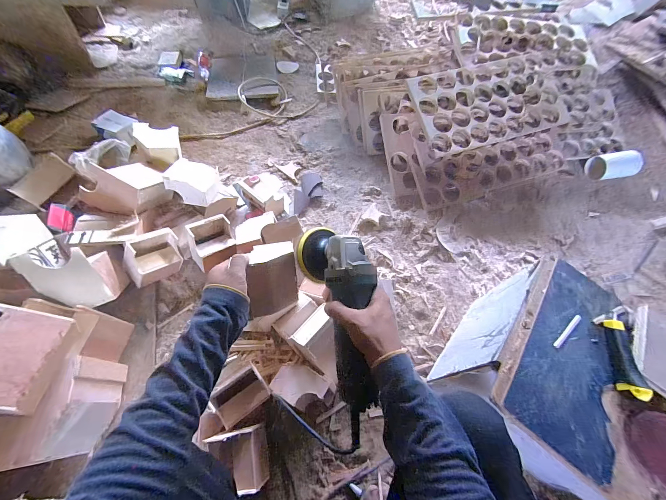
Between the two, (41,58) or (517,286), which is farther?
(41,58)

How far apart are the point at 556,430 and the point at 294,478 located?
0.461 meters

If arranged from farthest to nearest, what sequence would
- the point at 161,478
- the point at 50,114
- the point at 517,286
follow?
the point at 50,114 → the point at 517,286 → the point at 161,478

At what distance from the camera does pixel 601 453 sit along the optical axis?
1.305 feet

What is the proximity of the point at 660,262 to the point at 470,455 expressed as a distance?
102.7 cm

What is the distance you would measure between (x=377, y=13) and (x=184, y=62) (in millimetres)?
1002

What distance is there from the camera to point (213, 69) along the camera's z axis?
119.1 cm

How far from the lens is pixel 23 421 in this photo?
449 mm

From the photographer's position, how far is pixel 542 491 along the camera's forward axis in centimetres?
60.8

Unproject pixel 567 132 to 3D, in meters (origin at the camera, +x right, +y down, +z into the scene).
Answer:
(0.831, -0.415, 1.032)

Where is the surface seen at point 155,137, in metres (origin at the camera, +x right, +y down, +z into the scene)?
(-0.493, -0.314, 0.810)

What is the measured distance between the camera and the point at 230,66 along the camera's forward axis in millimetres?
1200

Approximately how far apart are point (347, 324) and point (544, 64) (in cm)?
119.2

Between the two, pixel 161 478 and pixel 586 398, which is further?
pixel 586 398

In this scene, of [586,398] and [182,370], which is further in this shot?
[586,398]

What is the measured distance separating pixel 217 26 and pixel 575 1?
6.236 ft

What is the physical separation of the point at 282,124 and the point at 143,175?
543 millimetres

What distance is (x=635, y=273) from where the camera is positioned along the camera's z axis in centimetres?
87.1

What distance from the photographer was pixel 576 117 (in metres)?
1.031

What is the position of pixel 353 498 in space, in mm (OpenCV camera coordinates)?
(39, 482, 566)

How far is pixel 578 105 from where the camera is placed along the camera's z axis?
1061 millimetres

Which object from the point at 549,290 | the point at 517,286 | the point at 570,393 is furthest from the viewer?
the point at 517,286

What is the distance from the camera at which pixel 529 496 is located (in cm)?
36.5
